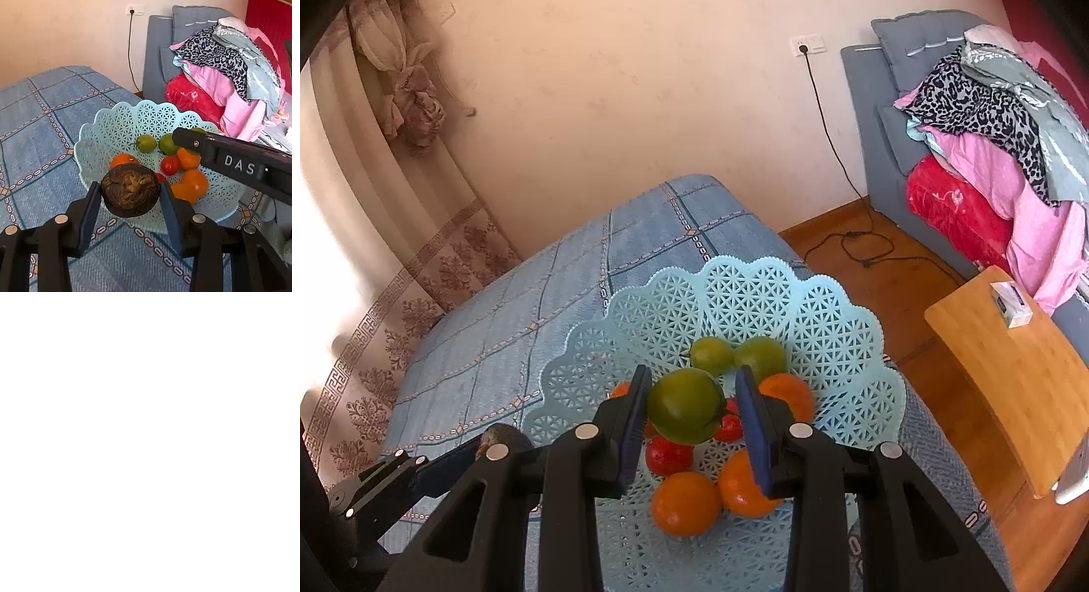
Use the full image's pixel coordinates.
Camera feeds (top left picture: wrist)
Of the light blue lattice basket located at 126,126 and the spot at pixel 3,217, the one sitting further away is the light blue lattice basket located at 126,126.
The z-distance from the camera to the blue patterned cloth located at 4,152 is 23.1 cm.
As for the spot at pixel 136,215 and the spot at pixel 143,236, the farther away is the spot at pixel 143,236.
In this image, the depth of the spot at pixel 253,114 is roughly 98.1 cm.
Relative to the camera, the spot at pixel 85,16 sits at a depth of 91.2 cm.
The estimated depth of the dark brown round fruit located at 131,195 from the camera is 10.2 cm.
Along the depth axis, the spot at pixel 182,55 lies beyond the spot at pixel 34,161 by 104.6 cm.
